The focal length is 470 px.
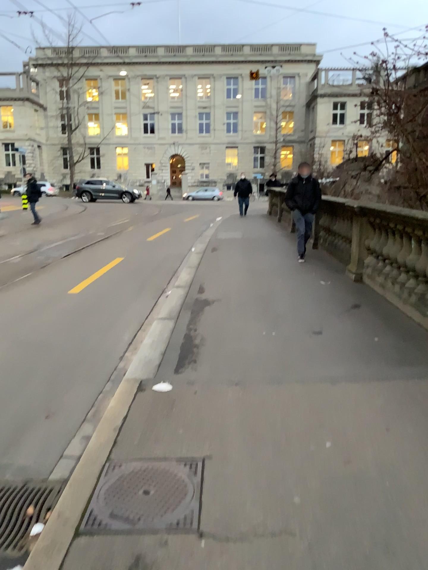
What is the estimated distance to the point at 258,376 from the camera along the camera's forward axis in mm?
3609

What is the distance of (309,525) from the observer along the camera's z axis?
2.03 m

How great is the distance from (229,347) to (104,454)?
71.7 inches

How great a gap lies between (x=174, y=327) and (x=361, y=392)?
2.08 meters

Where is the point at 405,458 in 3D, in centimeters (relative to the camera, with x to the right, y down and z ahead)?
(102, 95, 250)

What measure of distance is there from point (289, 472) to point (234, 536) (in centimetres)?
53

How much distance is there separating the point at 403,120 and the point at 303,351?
2.32m

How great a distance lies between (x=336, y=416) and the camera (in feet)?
9.73

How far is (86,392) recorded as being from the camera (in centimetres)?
359

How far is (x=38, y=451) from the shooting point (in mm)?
2816

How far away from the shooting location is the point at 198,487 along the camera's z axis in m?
2.29

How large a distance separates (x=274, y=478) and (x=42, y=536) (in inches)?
43.3

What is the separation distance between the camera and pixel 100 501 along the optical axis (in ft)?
7.28

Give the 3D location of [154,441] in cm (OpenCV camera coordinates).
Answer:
(-34, 93, 271)

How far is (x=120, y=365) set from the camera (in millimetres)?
4094

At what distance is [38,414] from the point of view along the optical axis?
3.27 metres

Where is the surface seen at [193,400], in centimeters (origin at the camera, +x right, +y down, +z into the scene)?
(-13, 84, 322)
